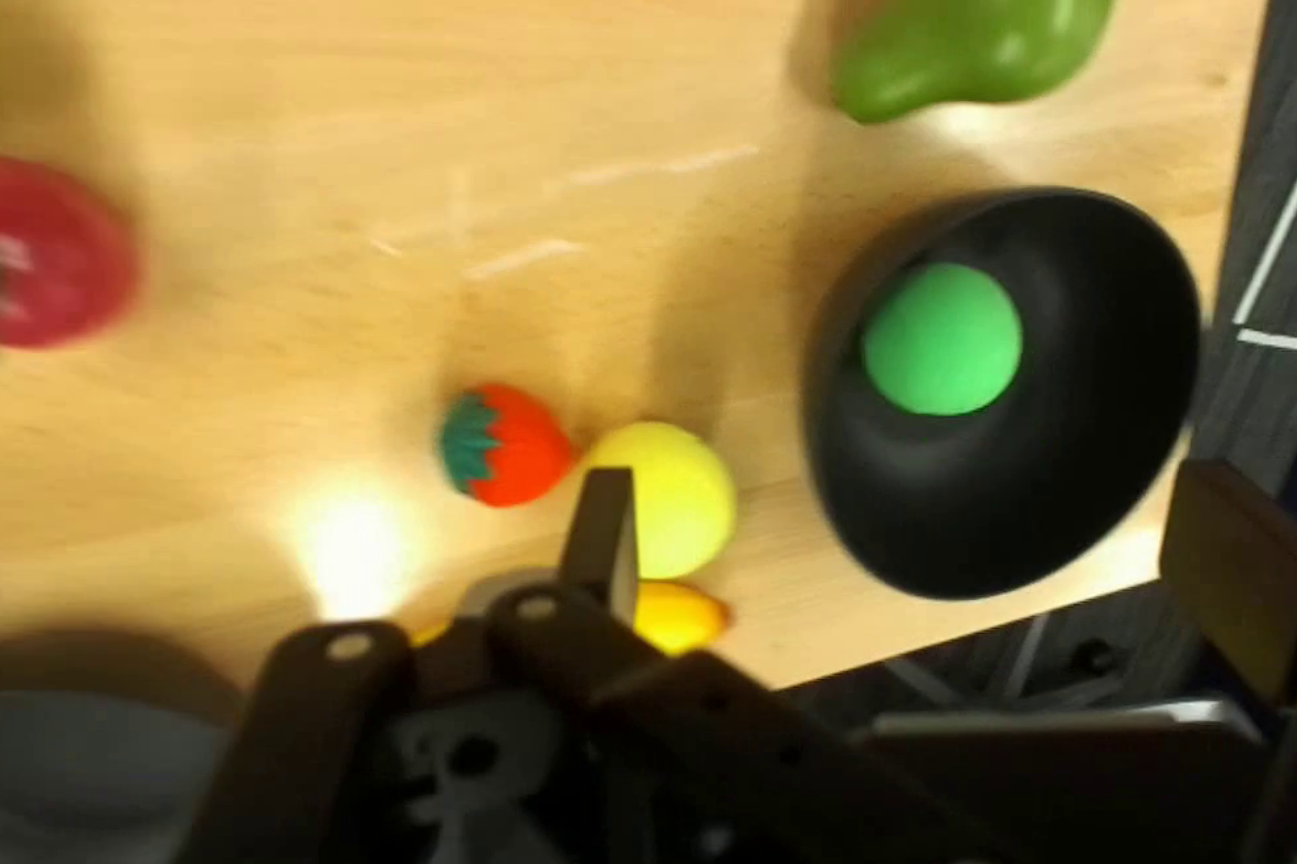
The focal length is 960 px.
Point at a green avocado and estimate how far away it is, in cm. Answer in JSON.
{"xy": [948, 46], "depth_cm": 31.2}
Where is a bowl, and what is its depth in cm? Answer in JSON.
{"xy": [972, 496], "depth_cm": 44.0}
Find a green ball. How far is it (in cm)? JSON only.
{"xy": [943, 339], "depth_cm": 35.1}
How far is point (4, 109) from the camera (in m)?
0.277
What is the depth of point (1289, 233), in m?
1.544
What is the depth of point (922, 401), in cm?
36.9
